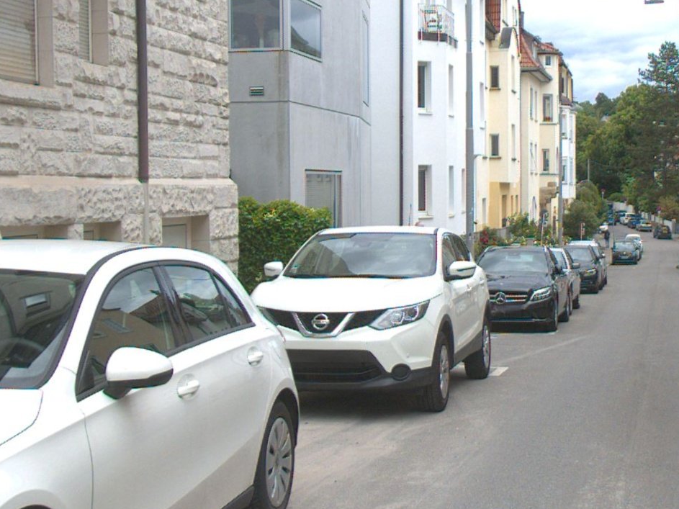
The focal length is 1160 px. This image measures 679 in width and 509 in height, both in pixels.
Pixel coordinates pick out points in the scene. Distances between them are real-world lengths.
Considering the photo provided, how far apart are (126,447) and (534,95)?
69169 millimetres

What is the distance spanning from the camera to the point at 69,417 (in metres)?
3.85

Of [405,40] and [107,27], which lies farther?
[405,40]

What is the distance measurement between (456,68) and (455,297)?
29.6 metres

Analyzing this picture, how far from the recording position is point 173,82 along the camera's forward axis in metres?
14.1

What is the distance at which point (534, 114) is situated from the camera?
71.4 m

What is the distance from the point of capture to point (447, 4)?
42.3 meters

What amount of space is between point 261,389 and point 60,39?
6.84 metres

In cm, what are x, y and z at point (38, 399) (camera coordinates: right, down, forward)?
(-99, 46, 394)

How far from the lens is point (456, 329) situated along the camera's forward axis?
34.4ft

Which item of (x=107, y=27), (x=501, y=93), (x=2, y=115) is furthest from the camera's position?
(x=501, y=93)

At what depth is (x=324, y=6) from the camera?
24518mm

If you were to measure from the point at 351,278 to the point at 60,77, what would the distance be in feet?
11.7

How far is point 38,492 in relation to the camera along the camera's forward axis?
138 inches

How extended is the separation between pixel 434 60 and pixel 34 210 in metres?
27.3

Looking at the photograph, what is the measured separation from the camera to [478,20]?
46139 mm

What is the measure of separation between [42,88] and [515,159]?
48847mm

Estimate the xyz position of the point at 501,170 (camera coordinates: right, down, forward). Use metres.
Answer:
(7.82, -3.89, 55.78)

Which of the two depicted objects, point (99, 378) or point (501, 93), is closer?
point (99, 378)

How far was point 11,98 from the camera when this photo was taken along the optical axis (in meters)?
10.6

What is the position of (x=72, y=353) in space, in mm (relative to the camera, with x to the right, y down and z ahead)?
(-940, 334, 4196)

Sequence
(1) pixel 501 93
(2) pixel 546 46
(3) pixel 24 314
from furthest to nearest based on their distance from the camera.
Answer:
1. (2) pixel 546 46
2. (1) pixel 501 93
3. (3) pixel 24 314
